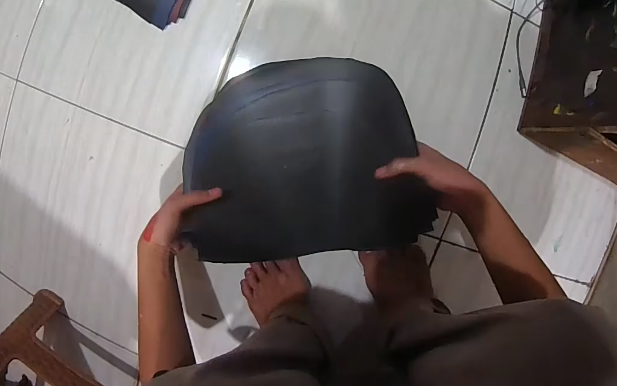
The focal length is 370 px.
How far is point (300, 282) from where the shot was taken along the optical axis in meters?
0.550

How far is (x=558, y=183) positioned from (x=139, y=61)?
28.73 inches

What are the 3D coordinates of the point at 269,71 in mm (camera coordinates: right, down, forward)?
(-54, -167, 493)

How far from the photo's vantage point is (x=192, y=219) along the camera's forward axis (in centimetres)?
47.8

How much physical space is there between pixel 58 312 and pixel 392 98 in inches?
28.05

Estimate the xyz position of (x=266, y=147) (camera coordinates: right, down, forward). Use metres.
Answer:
(-0.054, -0.058, 0.476)

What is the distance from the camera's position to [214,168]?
0.477 meters

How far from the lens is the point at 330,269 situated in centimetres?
58.3

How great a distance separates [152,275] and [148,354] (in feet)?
0.346

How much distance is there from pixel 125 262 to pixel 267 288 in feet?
0.798

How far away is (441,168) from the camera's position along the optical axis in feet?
1.373

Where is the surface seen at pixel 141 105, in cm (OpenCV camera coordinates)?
(-25.9, -12.9, 52.4)

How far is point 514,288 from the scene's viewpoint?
39.8cm

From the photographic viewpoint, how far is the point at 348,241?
1.645 feet

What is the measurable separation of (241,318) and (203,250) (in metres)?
0.158

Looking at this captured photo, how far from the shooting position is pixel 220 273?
56.3 cm

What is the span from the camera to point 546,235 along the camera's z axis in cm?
56.7

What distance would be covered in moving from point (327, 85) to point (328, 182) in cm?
12.6
